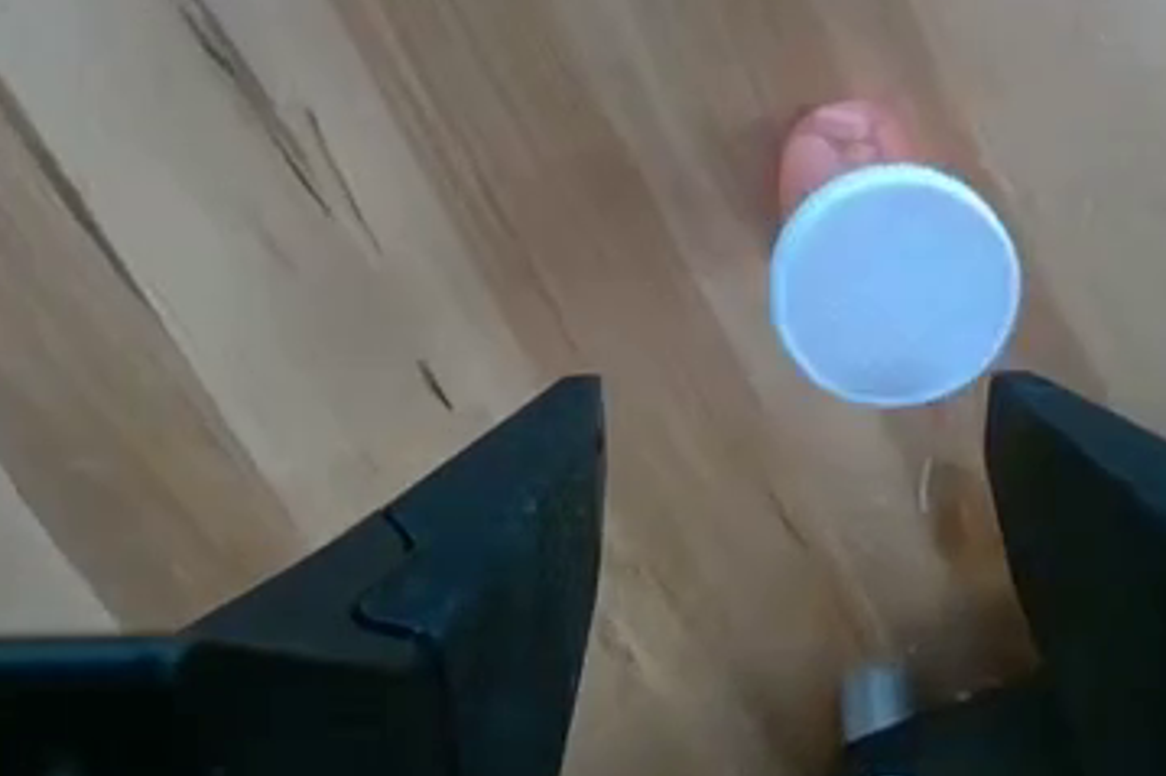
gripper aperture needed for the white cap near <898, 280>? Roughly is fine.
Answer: around 3 cm
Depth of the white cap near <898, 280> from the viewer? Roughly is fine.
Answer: around 11 cm
